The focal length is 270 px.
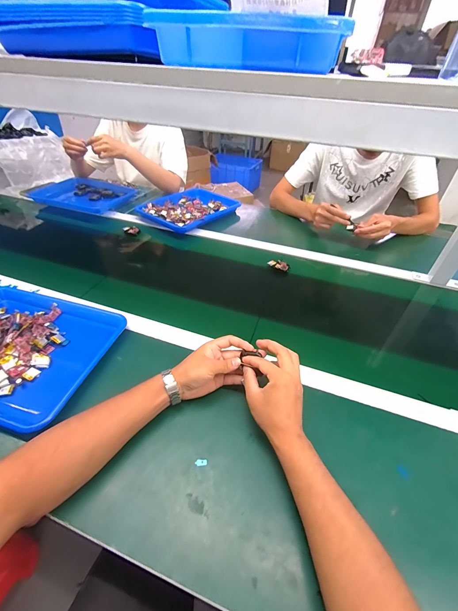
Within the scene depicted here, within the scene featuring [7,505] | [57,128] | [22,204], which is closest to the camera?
[7,505]

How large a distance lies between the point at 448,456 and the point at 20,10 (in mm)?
819

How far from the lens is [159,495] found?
1.159 ft

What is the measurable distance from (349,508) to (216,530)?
15.9cm

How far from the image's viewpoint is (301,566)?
30.8 centimetres

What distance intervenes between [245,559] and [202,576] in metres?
0.050

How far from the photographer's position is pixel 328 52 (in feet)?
0.944

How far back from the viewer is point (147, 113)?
0.336 m

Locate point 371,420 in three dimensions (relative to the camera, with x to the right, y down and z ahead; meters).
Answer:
(0.227, 0.184, 0.435)

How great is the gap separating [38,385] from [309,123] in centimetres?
55.0

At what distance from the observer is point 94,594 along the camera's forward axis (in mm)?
437

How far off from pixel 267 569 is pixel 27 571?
0.883 m

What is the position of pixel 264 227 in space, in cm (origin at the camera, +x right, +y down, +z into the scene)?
(12.5, -27.5, 95.8)

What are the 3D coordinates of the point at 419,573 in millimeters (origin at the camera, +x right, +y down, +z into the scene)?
(214, 301, 307)

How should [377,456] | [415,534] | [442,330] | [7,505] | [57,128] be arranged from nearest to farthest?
1. [7,505]
2. [415,534]
3. [377,456]
4. [442,330]
5. [57,128]

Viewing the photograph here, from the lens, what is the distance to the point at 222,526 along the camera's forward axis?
1.094 ft

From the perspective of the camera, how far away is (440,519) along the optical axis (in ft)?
1.116

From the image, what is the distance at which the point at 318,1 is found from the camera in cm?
26.1

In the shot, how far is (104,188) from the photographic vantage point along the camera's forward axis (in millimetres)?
1039

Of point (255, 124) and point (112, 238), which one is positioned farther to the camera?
point (112, 238)

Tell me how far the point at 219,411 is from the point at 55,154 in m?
1.314

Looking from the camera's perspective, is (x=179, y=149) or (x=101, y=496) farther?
(x=179, y=149)

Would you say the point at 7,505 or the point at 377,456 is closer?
the point at 7,505
